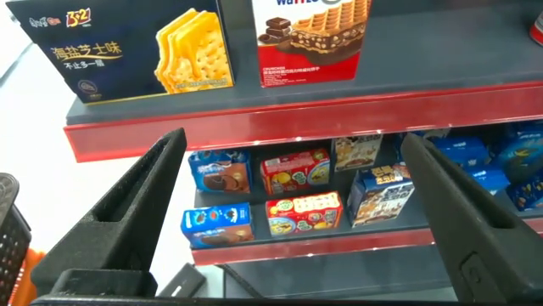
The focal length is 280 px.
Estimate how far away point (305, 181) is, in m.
0.630
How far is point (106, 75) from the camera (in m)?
0.262
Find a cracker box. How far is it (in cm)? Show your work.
Pixel: (140, 47)
Endpoints: (43, 51), (226, 51)
Size in pixels = 226 − 43 = 183 px
Real size ≈ 15.8 cm
Depth = focal length × real size / size in pixels = 280 × 15.8 / 183 = 24.2 cm
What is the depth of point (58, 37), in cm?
23.3
